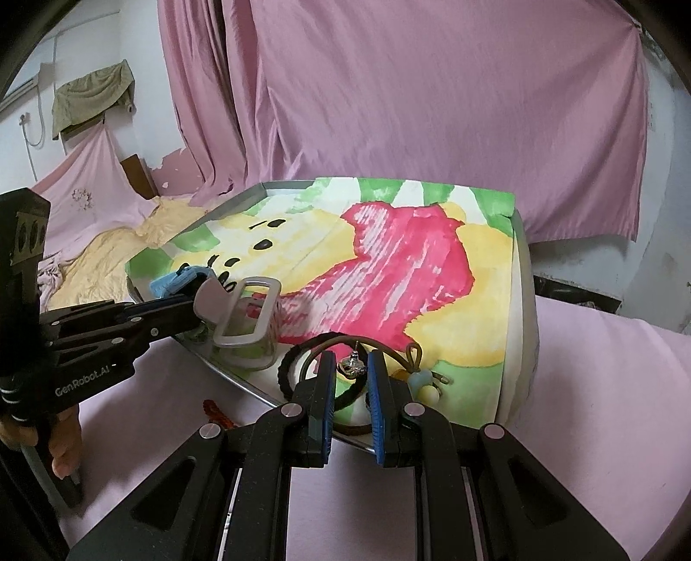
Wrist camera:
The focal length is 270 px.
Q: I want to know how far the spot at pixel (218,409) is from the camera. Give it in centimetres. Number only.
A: 13.7
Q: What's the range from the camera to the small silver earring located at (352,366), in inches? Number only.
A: 4.9
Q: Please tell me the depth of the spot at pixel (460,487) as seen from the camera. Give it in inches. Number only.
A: 1.7
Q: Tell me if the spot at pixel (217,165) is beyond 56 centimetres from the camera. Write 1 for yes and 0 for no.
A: 1
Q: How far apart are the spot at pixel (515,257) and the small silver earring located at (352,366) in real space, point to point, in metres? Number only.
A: 0.166
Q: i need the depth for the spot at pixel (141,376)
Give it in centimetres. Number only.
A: 16.2
